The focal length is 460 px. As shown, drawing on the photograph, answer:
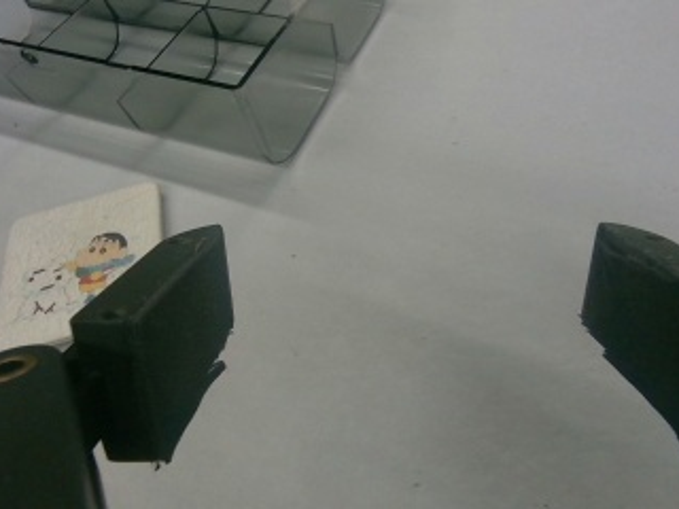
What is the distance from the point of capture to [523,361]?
0.429ft

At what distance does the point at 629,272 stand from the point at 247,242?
0.122 m

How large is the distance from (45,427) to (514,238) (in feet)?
0.444

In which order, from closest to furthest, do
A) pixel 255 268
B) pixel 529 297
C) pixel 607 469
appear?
pixel 607 469 < pixel 529 297 < pixel 255 268

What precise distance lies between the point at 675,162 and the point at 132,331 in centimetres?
18.0

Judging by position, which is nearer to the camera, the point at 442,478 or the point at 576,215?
the point at 442,478

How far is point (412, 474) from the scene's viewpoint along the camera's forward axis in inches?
4.78

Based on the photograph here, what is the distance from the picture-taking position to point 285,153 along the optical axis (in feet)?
0.576

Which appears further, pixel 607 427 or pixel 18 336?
pixel 18 336

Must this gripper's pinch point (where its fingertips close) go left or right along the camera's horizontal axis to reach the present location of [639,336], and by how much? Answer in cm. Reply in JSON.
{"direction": "right", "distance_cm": 3.5}

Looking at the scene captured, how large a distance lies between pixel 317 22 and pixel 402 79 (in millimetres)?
46

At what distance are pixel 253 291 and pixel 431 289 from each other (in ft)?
0.193

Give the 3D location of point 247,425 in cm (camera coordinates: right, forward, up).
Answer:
(-2.6, 13.5, -4.9)

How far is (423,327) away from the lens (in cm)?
14.1

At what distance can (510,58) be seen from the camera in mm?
193

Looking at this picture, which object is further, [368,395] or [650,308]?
[368,395]

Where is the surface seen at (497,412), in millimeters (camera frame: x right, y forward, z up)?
(44, 125, -44)

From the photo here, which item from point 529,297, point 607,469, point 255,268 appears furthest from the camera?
point 255,268

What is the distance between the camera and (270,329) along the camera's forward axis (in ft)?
0.488

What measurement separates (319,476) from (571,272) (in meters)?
0.098

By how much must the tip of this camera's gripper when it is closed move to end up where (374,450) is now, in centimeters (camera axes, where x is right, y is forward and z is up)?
(-0.8, 1.4, -4.7)

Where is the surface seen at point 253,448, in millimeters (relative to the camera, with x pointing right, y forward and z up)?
(-24, 132, -55)

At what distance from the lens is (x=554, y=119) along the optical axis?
17.3 centimetres

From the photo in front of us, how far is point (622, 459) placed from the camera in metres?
0.114

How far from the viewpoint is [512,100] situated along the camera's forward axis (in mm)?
181

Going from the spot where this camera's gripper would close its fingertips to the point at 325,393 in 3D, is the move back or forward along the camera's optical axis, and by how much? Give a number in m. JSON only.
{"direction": "forward", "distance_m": 0.024}

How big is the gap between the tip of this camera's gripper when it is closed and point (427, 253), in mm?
44
